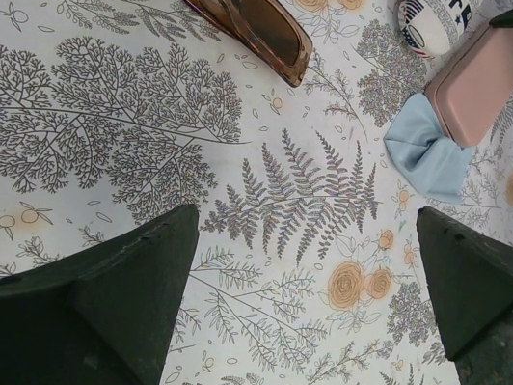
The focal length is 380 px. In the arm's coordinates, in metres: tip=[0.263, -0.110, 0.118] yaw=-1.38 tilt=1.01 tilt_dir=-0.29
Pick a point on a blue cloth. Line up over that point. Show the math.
Blue cloth: at (427, 156)
Going straight down, the gripper lands at: (203, 191)
Gap right in the image ≈ 0.205 m
Gap up in the image ≈ 0.026 m
Image right, in the arm's axes = (cos(yaw), sin(yaw)) = (cos(-1.38), sin(-1.38)) = (0.190, -0.982)
Image up, in the arm's axes = (-sin(yaw), cos(yaw)) = (0.982, 0.190)
Move = gap right * image right + gap up * image up = 0.205 * (0.190, -0.982) + 0.026 * (0.982, 0.190) = (0.064, -0.196) m
Target = tip + move = (0.263, -0.110) + (0.064, -0.196) = (0.327, -0.306) m
Distance to move = sqrt(0.064^2 + (-0.196)^2) = 0.206 m
Lined up before moving (within 0.02 m)? 0.206 >= 0.02, so no
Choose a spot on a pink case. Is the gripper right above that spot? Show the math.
Pink case: at (468, 94)
Going straight down, the gripper lands at: (203, 191)
Gap right in the image ≈ 0.239 m
Gap up in the image ≈ 0.084 m
Image right, in the arm's axes = (cos(yaw), sin(yaw)) = (cos(-1.38), sin(-1.38)) = (0.190, -0.982)
Image up, in the arm's axes = (-sin(yaw), cos(yaw)) = (0.982, 0.190)
Move = gap right * image right + gap up * image up = 0.239 * (0.190, -0.982) + 0.084 * (0.982, 0.190) = (0.128, -0.219) m
Target = tip + move = (0.263, -0.110) + (0.128, -0.219) = (0.391, -0.329) m
Distance to move = sqrt(0.128^2 + (-0.219)^2) = 0.254 m
Lined up (within 0.02 m)? 0.254 >= 0.02, so no
